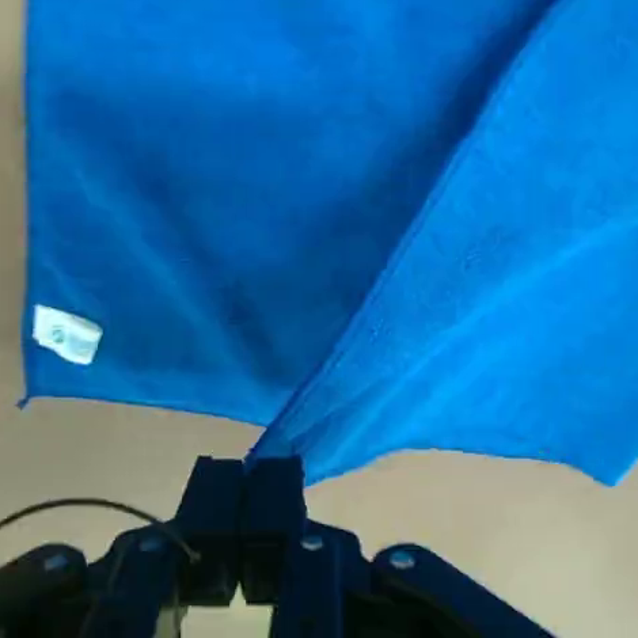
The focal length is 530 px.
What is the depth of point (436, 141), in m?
0.24
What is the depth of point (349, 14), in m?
0.21
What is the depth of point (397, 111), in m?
0.23
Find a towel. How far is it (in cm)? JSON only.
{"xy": [292, 189], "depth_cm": 24.1}
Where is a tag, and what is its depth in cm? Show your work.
Pixel: (65, 335)
Endpoints: (32, 324), (96, 347)
Apparent size = sqrt((96 - 32)^2 + (347 - 324)^2) = 68 px
Physical size ≈ 3.3 cm
Distance = focal length * physical size / apparent size = 530 * 3.3 / 68 = 25.7 cm
